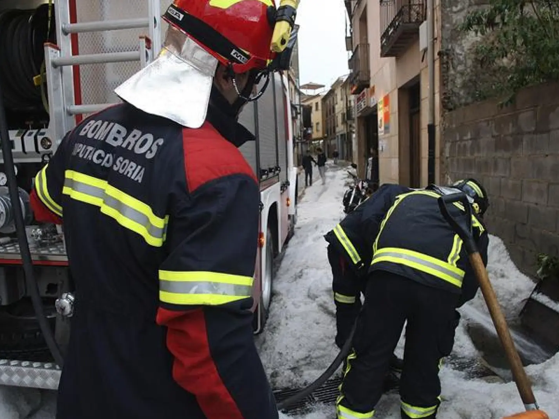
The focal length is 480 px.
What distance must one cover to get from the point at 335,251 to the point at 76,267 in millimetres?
1976

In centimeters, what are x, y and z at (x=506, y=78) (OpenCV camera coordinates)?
(321, -186, 670)

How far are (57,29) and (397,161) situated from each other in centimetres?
1059

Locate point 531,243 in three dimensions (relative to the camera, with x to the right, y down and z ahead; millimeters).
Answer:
(2640, 360, 4969)

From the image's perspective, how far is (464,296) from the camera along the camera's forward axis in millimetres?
2801

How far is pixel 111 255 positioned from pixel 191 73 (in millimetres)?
533

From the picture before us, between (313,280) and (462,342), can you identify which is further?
(313,280)

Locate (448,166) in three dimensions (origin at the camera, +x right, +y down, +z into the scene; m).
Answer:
(2.67, -0.68, 7.48)

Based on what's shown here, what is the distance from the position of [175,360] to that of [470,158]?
20.3 ft

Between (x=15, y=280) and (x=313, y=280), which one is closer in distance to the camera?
(x=15, y=280)

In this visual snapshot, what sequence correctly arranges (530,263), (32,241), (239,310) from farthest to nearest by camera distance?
(530,263), (32,241), (239,310)

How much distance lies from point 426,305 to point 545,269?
8.18 ft

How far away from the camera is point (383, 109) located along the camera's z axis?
46.5ft

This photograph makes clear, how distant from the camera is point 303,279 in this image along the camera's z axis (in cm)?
548

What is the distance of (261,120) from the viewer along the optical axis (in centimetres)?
446

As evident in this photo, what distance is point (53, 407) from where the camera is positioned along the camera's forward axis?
2.98m

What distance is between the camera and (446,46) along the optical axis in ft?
26.0

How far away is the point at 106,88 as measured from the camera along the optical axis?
274 cm

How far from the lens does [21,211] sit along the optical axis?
98.8 inches

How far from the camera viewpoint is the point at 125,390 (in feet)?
4.25

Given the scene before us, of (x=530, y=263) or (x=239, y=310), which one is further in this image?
(x=530, y=263)

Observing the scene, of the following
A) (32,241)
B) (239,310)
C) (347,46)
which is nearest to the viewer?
(239,310)

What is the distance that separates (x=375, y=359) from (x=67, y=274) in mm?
1764
